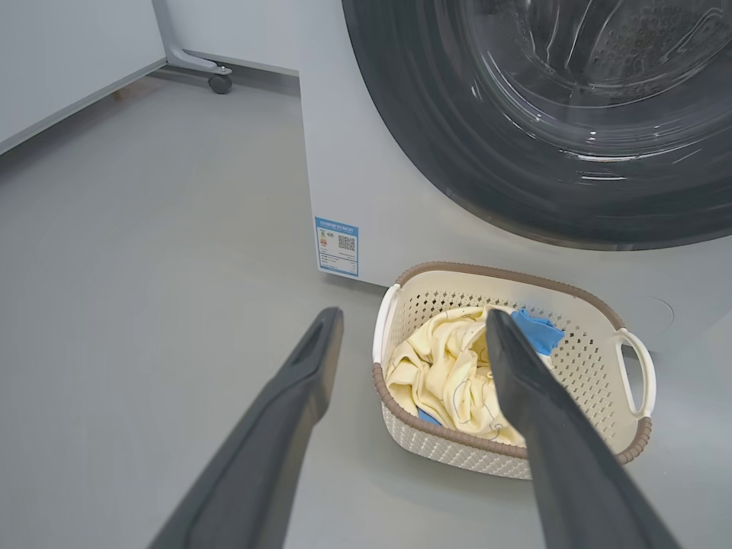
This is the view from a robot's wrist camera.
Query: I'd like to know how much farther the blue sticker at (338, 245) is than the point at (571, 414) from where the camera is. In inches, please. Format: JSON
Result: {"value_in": 19.3}
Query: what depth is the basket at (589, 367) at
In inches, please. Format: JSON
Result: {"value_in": 17.2}
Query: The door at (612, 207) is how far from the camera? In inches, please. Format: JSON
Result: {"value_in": 13.3}
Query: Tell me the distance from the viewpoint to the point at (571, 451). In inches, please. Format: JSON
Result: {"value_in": 2.4}
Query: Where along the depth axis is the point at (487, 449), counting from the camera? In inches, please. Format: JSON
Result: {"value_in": 12.6}
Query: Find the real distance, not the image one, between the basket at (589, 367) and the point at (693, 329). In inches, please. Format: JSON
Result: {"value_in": 7.0}
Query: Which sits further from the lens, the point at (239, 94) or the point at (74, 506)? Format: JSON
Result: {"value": "point at (239, 94)"}
